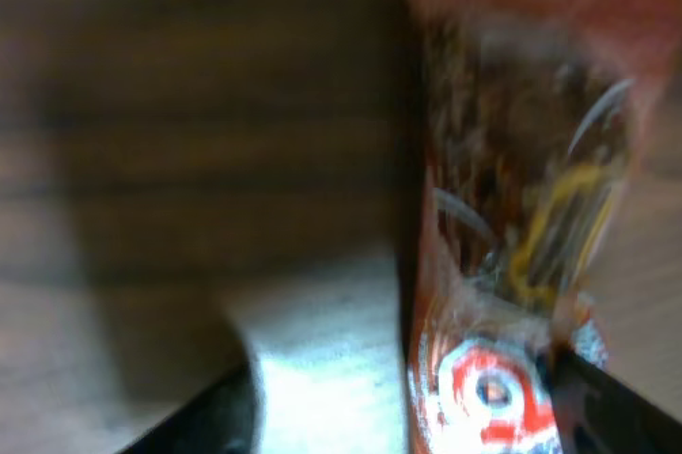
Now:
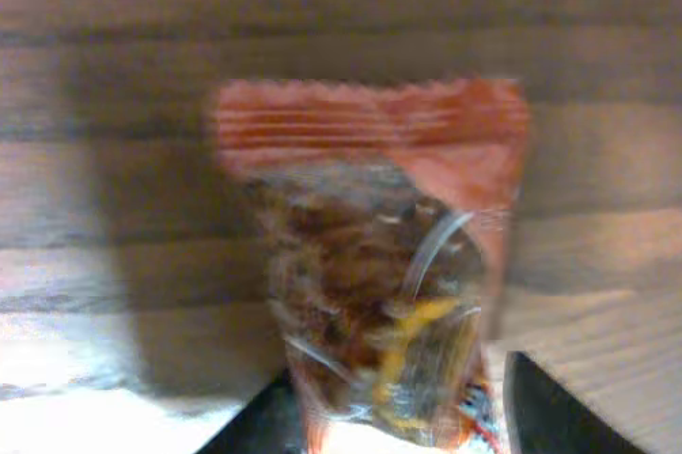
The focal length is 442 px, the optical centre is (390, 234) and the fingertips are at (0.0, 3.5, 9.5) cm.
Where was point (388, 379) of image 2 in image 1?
[531, 238]
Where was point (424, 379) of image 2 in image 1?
[559, 250]
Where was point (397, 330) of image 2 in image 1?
[547, 189]
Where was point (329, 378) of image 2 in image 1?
[470, 234]
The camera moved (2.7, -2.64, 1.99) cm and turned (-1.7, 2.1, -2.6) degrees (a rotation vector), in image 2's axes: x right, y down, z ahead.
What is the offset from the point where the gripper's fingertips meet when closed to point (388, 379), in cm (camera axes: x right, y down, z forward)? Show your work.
Match in image 1: (531, 238)
Lens distortion: small
With the camera's turn undone = (531, 238) rotated by (1.7, -2.1, 2.6) degrees = (513, 231)
Shift in y = 231 − 379 = -148 px
Pixels from centre = 231 − 234 = -3 px
Depth = (focal length × move down − pixels from centre × move ahead) / shift = (442 × (-2.64) − (-3) × 1.99) / (-148) = (-1166.88 − (-5.97)) / (-148) = -1160.91 / (-148) = 7.8 cm
Right of the camera = (x − centre x) × depth / focal length = (388 − 390) × 7.8 / 442 = 0.0 cm
Down from the camera = (y − centre y) × depth / focal length = (379 − 234) × 7.8 / 442 = 2.6 cm
Offset = (right, down, depth) − fingertips = (0.0, 2.6, 7.8) − (0.0, 3.5, 9.5) = (0.0, -0.9, -1.7) cm
If I closed now, would that point be between the fingertips? maybe
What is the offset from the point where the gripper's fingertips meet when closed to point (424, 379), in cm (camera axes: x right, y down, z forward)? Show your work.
Match in image 1: (559, 250)
Lens distortion: small
With the camera's turn undone = (559, 250) rotated by (1.7, -2.1, 2.6) degrees = (540, 244)
Shift in y = 244 − 379 = -135 px
Pixels from centre = 244 − 234 = 10 px
Depth = (focal length × move down − pixels from centre × move ahead) / shift = (442 × (-2.64) − 10 × 1.99) / (-135) = (-1166.88 − 19.9) / (-135) = -1186.78 / (-135) = 8.8 cm
Right of the camera = (x − centre x) × depth / focal length = (424 − 390) × 8.8 / 442 = 0.7 cm
Down from the camera = (y − centre y) × depth / focal length = (379 − 234) × 8.8 / 442 = 2.9 cm
Offset = (right, down, depth) − fingertips = (0.7, 2.9, 8.8) − (0.0, 3.5, 9.5) = (0.7, -0.6, -0.7) cm
If I closed now, would that point be between the fingertips? yes
